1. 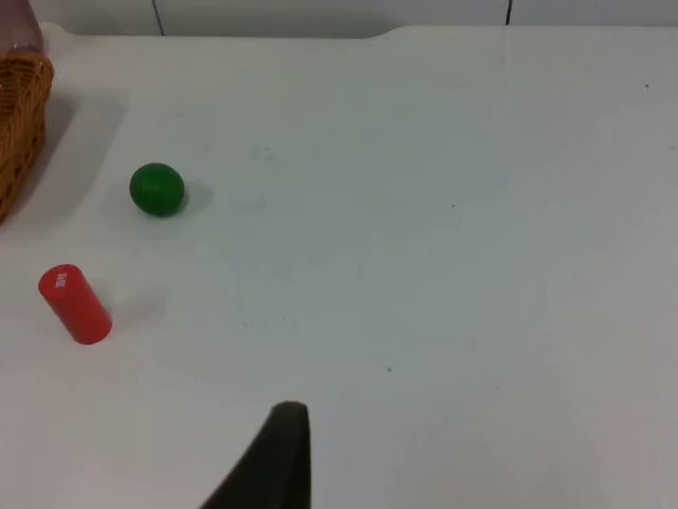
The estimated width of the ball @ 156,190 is 44 mm.
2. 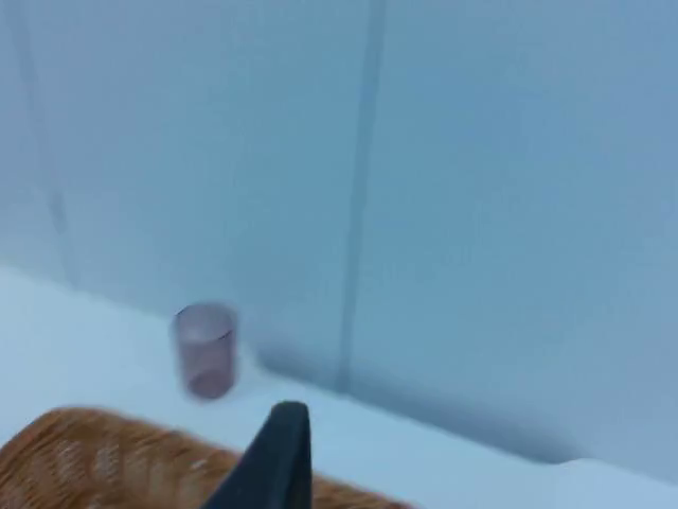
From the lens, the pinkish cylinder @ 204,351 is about 705 mm away.
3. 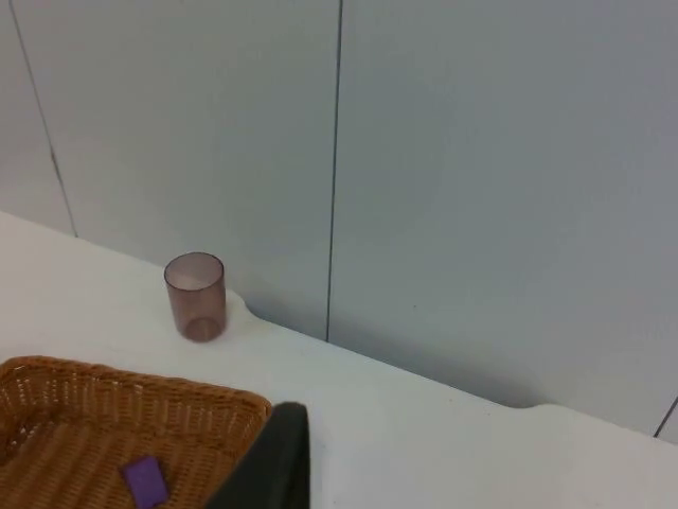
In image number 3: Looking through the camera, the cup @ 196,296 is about 753 mm away.
